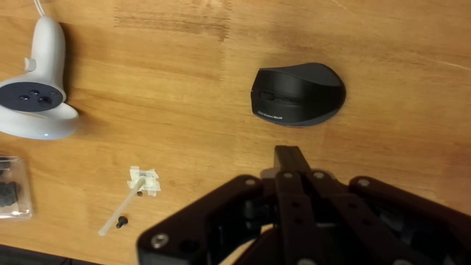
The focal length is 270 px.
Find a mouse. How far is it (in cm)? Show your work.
Pixel: (298, 93)
Edges: (251, 101), (345, 90)
Span in the image = sqrt((345 - 251)^2 + (101 - 90)^2) = 95 px
True span: about 10.2 cm
Depth = focal length * true span / span in the image = 270 * 10.2 / 95 = 29.0 cm
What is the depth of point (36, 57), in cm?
30.9
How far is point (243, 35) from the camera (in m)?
0.300
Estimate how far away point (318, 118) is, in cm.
29.1
